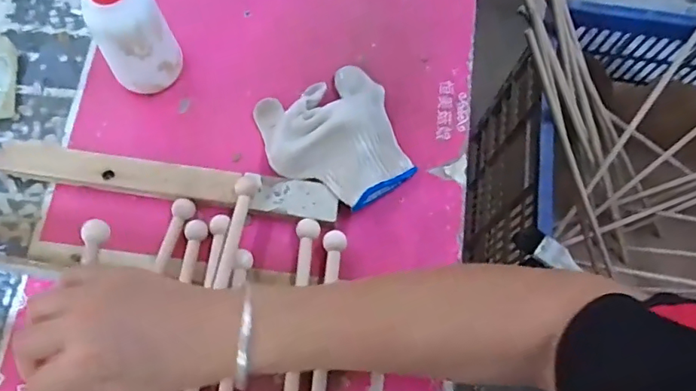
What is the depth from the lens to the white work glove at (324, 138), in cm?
43.9
